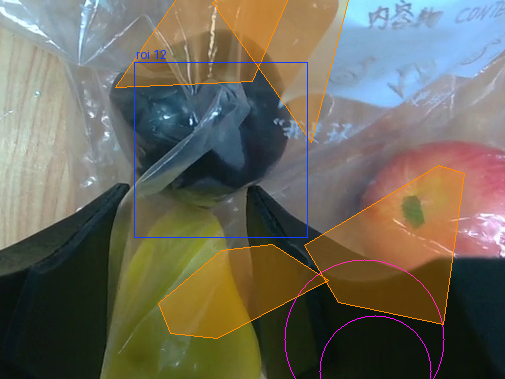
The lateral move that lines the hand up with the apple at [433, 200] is 10 cm to the right.
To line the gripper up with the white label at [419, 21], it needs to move 6 cm to the right.
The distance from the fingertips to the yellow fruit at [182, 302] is 4 cm.
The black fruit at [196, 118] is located 4 cm from the end effector's fingertips.
